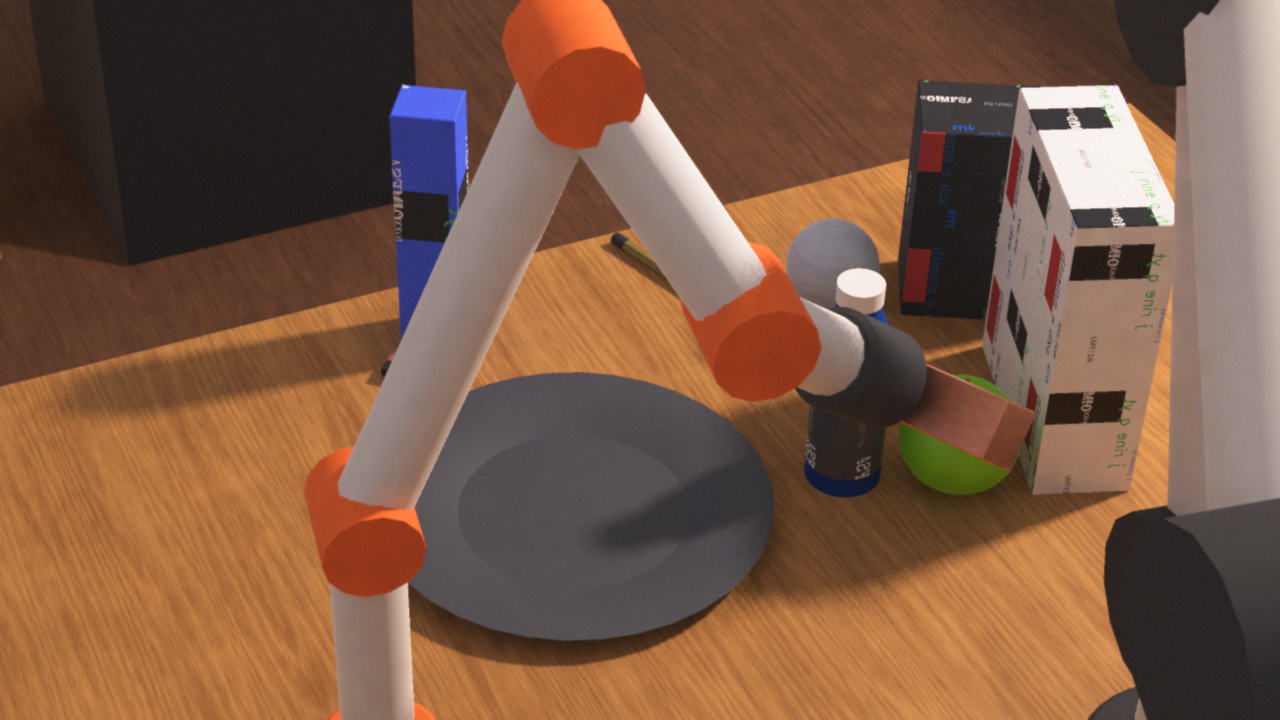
- Which object has the greater depth, the box @ (425, 182) or the point at (677, 208)?
- The box @ (425, 182)
- Straight-line distance, the box @ (425, 182) to the ball @ (828, 258)?
- 0.29 meters
- How far off is the plate @ (589, 508) from whoever took this picture?
- 1.48 meters
